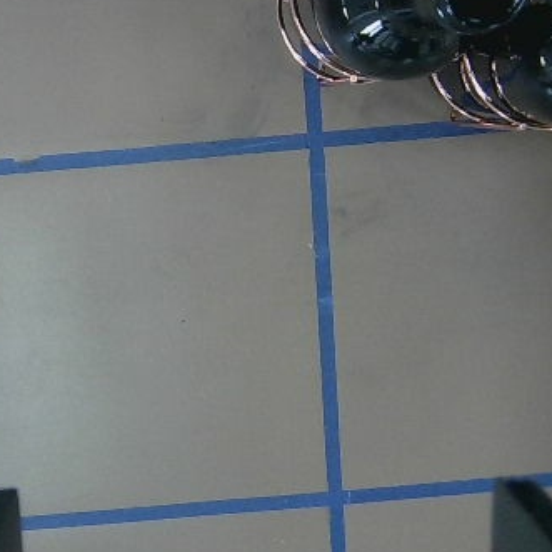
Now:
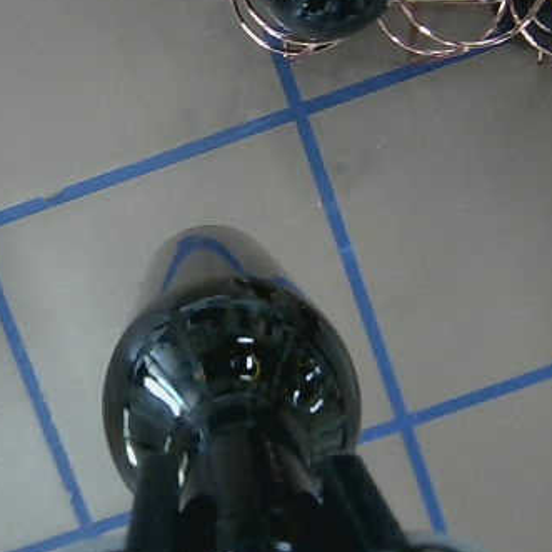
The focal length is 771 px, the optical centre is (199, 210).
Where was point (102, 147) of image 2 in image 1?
[94, 123]
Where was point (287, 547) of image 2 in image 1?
moved
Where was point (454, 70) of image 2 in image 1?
[493, 141]
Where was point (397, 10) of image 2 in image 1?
[457, 64]
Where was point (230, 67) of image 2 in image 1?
[255, 73]
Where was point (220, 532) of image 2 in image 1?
moved
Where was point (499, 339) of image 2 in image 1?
[460, 436]
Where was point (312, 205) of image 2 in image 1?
[303, 245]
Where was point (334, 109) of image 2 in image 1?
[354, 148]
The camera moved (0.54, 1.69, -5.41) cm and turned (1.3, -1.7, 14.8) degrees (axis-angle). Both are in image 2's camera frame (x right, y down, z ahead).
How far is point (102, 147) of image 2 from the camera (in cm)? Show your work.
In image 1: (94, 123)
Lens distortion: small
Without the rotation = (94, 123) rotated by (-1.3, 1.7, -14.8) degrees = (101, 167)
Shift in y = 167 − 147 = 20 px
Pixels from centre = 167 − 210 = -43 px
Depth = (focal length × move down − pixels from centre × move ahead) ÷ shift = (771 × 1.69 − (-43) × (-5.41)) ÷ 20 = (1302.99 − 232.63) ÷ 20 = 1070.36 ÷ 20 = 53.5 cm
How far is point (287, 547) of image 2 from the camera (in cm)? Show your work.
In image 1: it moved, so can't triangulate
Depth by eye ≈ 12.3 cm
